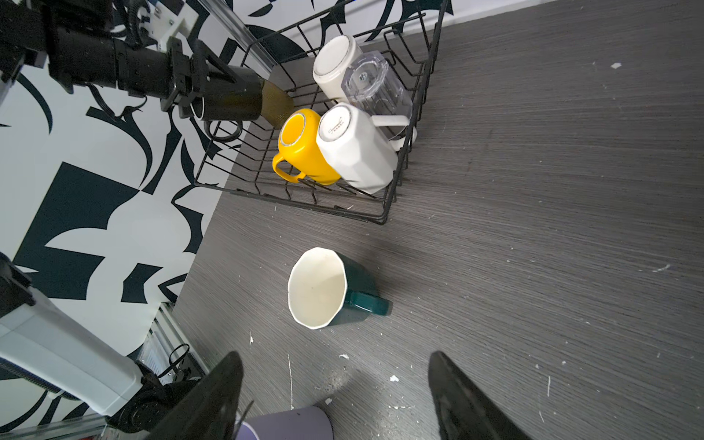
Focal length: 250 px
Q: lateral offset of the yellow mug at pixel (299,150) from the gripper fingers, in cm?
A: 6 to the left
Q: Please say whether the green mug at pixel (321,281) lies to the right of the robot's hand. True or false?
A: False
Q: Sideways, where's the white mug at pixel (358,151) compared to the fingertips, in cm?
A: 2 to the right
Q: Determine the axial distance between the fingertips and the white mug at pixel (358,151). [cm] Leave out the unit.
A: 23
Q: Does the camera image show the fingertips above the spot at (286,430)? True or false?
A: True
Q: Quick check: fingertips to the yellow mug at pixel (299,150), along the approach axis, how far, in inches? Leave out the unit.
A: 11
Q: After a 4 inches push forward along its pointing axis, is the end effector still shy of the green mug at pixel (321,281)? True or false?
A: True
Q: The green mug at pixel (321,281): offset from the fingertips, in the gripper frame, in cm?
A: 3 to the left / 13 down / 20 forward
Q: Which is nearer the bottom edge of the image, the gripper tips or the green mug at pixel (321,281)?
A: The gripper tips
